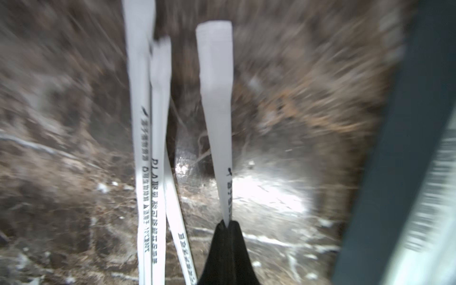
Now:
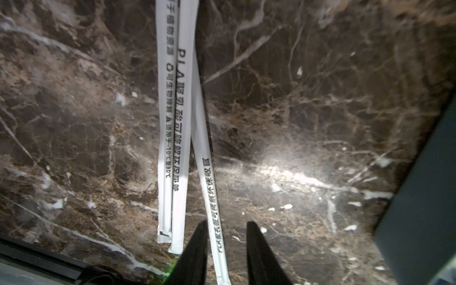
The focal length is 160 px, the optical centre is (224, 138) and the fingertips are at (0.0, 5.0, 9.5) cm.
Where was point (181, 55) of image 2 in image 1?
[154, 163]
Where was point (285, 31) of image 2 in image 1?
[236, 137]
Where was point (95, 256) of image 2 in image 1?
out of view
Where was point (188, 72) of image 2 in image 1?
[160, 174]
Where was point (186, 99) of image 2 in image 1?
[160, 192]
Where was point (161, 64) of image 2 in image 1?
[138, 167]
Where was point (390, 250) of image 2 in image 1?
out of view
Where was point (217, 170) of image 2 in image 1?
[192, 239]
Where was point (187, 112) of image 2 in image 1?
[161, 201]
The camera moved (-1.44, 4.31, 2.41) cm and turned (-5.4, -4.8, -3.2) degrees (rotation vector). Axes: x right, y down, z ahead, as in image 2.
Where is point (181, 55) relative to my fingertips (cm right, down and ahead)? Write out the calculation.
In image 1: (154, 163)
Lens distortion: small, but non-square pixels can throw off triangulation
Depth ≈ 8.7 cm
Right of the camera ≈ -2.3 cm
Down from the camera ≈ -4.2 cm
From the fingertips = (right, down, depth) - fingertips = (-2.3, -4.2, 8.7) - (0.0, 5.0, 9.5) = (-2.3, -9.2, -0.8) cm
Is that point where the fingertips would close? no
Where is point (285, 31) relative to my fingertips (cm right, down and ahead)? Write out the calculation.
In image 1: (236, 137)
Lens distortion: small, but non-square pixels can throw off triangulation
Depth ≈ 8.6 cm
Right of the camera ≈ 3.3 cm
Down from the camera ≈ -5.4 cm
From the fingertips = (right, down, depth) - fingertips = (3.3, -5.4, 8.6) - (0.0, 5.0, 9.5) = (3.3, -10.4, -0.9) cm
Is that point where the fingertips would close? no
